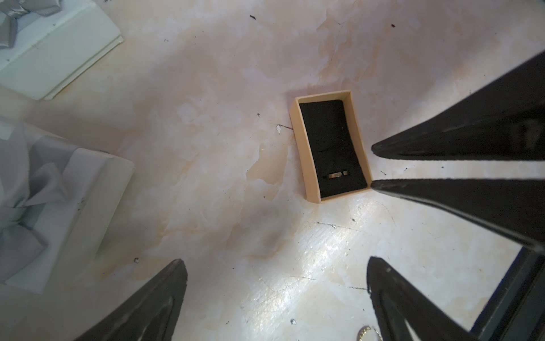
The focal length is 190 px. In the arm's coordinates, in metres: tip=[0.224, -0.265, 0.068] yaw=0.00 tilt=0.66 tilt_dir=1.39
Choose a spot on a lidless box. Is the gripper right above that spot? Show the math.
Lidless box: pixel (324, 127)
Going straight down, the gripper lands at: (264, 244)
Error right in the picture ≈ 0.048 m
Error up in the picture ≈ 0.088 m
Picture right, in the arm's axes = (cos(yaw), sin(yaw)) = (cos(0.00), sin(0.00)) = (1.000, 0.000)
Picture up, in the arm's axes = (-sin(yaw), cos(yaw)) = (0.000, 1.000)
Move = error right * picture right + error up * picture up = 0.048 * (1.000, 0.000) + 0.088 * (0.000, 1.000) = (0.048, 0.088) m
Target = tip + move = (0.224, -0.265) + (0.048, 0.088) = (0.272, -0.177) m
Distance to move = sqrt(0.048^2 + 0.088^2) = 0.100 m
Lined up (within 0.02 m)? 0.100 >= 0.02, so no
